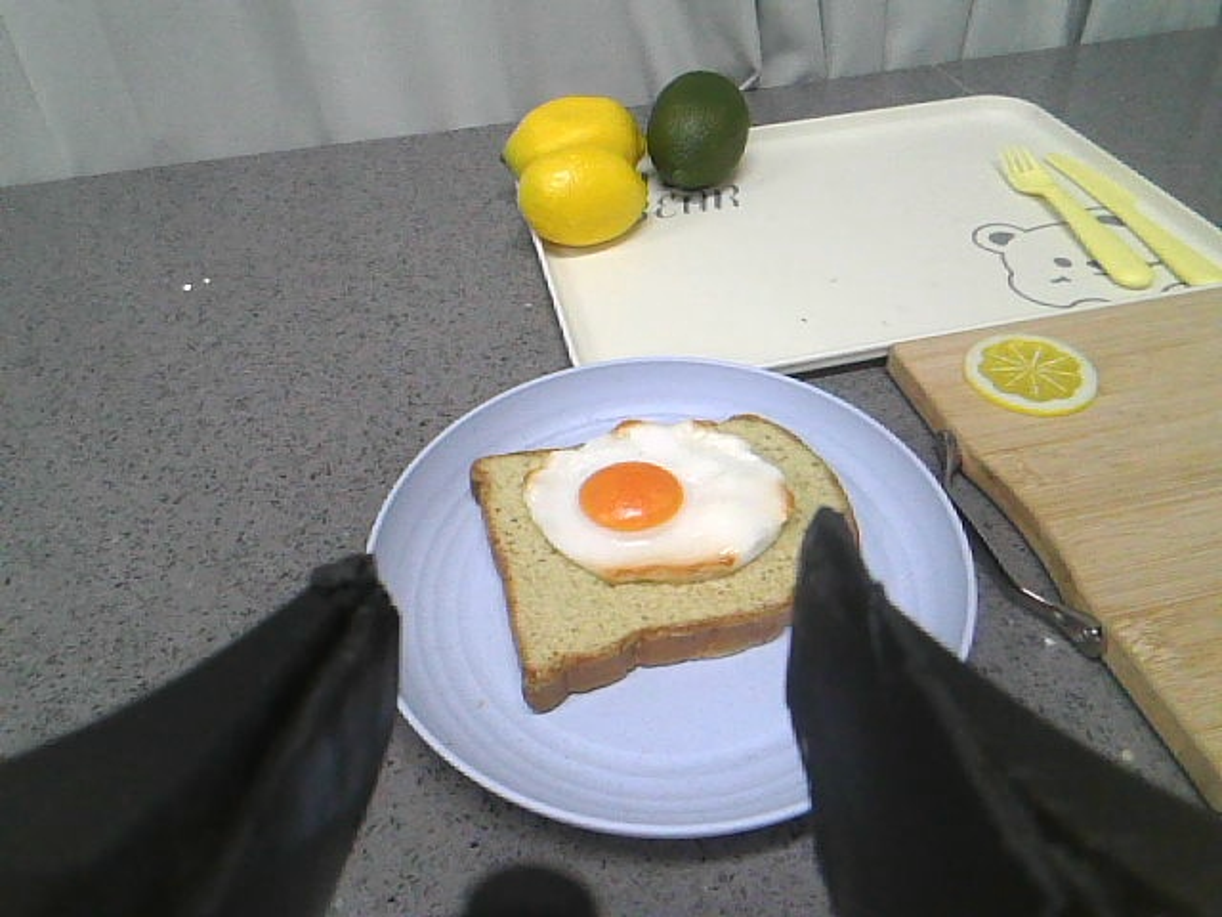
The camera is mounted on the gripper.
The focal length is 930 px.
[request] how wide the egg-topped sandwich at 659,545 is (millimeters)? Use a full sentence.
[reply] The span of the egg-topped sandwich at 659,545 from edge to edge is 137 millimeters.
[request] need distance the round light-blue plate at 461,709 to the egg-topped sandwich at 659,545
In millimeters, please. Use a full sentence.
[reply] Taking depth into account, the round light-blue plate at 461,709 and the egg-topped sandwich at 659,545 are 90 millimeters apart.
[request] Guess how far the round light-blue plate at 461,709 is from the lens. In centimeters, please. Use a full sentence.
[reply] The round light-blue plate at 461,709 lies at roughly 32.1 centimeters from the camera.
